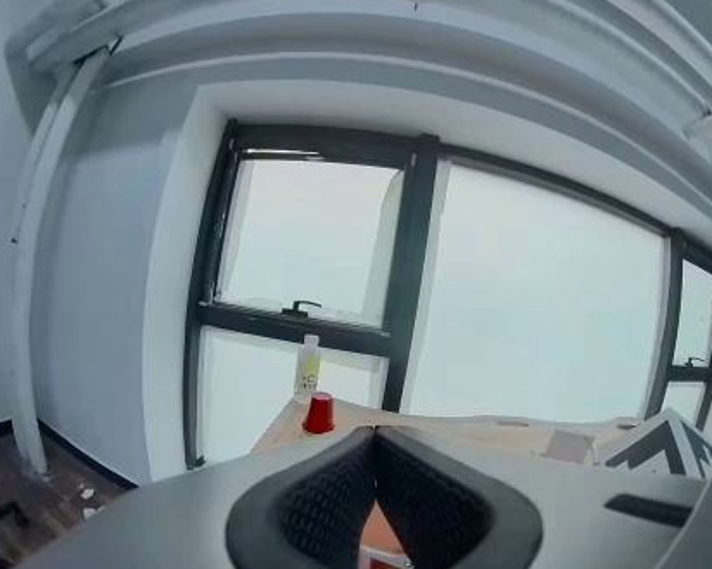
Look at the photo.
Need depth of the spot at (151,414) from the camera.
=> It's roughly 78.1 centimeters from the lens.
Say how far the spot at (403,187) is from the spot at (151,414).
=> Best guess: 135.0 centimeters.
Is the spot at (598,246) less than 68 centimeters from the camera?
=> no
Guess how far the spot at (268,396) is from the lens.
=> Close to 106.8 centimeters.
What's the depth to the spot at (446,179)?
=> I'd say 107.7 centimeters.
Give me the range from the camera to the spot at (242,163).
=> Its depth is about 111.1 centimeters.
